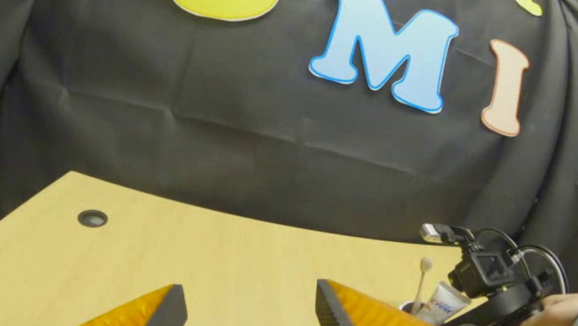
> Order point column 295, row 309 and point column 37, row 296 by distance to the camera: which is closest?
point column 37, row 296
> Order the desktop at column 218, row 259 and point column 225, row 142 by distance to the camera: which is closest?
the desktop at column 218, row 259
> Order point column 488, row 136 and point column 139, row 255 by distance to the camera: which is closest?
point column 139, row 255
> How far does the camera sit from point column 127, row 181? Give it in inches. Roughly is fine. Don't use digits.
twenty-nine inches
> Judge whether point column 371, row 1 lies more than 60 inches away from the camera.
no
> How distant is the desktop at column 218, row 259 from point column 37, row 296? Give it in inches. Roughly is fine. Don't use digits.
thirteen inches
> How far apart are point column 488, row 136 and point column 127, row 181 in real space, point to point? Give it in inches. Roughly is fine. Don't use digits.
forty-six inches
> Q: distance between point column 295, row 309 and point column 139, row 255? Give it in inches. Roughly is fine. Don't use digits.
twelve inches
